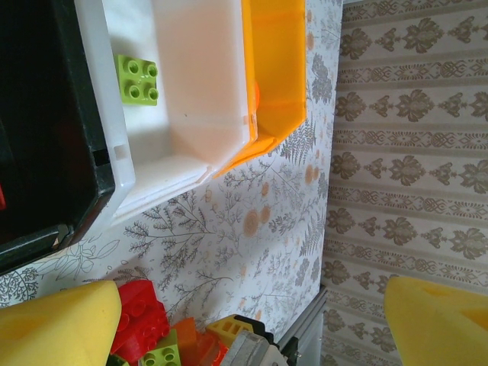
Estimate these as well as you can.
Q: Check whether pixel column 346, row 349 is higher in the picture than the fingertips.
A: No.
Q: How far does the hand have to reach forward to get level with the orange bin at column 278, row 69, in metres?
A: 0.268m.
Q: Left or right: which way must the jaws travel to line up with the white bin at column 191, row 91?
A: Left.
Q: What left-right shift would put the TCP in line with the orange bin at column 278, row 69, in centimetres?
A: Right 3.1cm.
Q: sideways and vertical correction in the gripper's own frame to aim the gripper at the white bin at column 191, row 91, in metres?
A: Left 0.046m / up 0.034m.
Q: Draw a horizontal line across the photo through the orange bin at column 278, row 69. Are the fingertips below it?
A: Yes.
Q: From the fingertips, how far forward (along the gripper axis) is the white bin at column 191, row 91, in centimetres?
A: 17.7cm.
